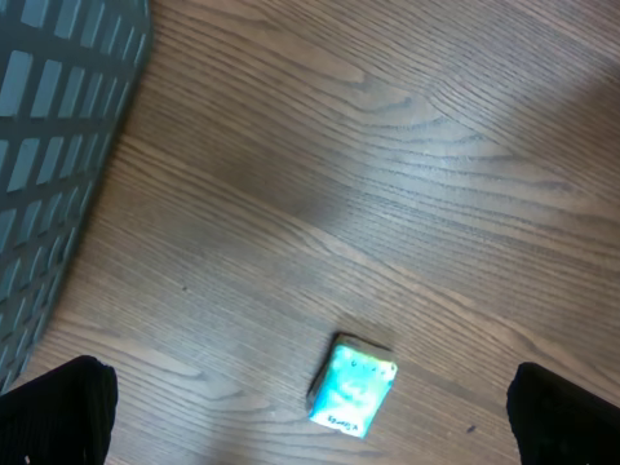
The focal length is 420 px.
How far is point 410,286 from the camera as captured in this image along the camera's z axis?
35.0 cm

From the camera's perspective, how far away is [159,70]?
31.4cm

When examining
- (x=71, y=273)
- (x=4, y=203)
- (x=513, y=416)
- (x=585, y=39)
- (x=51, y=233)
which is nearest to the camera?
(x=513, y=416)

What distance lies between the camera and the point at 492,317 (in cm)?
35.5

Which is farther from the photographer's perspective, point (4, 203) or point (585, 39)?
point (585, 39)

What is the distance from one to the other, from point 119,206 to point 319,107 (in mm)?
177

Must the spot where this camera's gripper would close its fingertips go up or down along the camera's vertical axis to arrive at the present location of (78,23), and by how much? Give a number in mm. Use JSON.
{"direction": "up", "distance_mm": 128}

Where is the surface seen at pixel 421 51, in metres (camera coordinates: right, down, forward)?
(0.083, -0.135, 0.310)

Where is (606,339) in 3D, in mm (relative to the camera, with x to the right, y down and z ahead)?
(256, 92, 359)

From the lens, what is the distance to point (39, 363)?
0.368m

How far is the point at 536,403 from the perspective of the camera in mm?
85

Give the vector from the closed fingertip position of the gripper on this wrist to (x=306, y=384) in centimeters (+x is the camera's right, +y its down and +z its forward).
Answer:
(-0.2, 10.0, 27.5)

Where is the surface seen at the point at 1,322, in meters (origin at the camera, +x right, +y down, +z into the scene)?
(-0.181, 0.053, 0.243)

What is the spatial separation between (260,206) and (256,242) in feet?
0.098

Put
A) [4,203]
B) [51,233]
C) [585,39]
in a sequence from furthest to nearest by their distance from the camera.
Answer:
[585,39] → [51,233] → [4,203]

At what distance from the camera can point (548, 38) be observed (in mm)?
308

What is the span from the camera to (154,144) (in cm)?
32.5

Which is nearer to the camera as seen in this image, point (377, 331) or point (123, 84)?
point (123, 84)

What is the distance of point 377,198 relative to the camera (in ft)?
1.096

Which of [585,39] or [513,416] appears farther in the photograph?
[585,39]

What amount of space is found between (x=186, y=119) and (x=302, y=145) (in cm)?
9.1

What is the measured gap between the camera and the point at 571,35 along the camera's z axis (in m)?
0.307

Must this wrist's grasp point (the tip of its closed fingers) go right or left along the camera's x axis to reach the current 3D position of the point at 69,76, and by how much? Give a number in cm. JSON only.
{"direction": "left", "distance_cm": 11.4}

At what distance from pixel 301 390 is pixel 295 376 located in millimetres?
15

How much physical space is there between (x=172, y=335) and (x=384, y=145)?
0.238 metres

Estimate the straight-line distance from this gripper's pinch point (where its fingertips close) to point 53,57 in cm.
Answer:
17.5

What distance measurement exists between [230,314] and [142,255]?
0.088m
